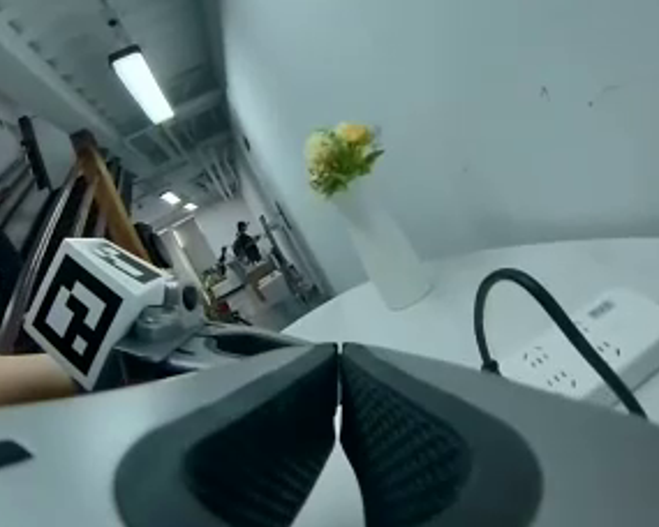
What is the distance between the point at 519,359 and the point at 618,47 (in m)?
0.336

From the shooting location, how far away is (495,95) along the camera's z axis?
452mm

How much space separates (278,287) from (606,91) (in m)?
4.048

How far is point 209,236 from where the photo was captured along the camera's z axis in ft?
13.078

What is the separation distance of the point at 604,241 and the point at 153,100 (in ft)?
9.391

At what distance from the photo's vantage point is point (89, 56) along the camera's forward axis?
1.851 m

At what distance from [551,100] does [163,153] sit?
4.044 m

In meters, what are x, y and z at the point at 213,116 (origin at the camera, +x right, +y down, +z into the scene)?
(-1.243, -1.504, 3.357)

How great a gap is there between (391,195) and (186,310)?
81.1 cm

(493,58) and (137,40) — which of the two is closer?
(493,58)

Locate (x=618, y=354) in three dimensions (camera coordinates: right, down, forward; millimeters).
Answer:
(219, 82, 230)

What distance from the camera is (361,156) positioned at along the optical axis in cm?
53.9

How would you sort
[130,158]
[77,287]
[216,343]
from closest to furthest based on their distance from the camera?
[77,287]
[216,343]
[130,158]

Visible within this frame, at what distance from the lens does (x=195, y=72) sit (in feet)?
9.142

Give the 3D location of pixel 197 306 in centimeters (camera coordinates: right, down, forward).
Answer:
(-9.8, 3.4, 26.1)

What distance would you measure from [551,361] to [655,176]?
256 mm

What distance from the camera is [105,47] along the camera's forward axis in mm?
1852

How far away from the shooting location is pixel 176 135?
3.422 metres

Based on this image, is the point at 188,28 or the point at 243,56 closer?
the point at 243,56

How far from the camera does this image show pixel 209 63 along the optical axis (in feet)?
8.937

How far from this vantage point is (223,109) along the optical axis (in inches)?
129.57

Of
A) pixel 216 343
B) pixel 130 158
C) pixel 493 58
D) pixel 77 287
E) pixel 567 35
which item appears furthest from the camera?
pixel 130 158

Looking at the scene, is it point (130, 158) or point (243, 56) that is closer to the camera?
point (243, 56)
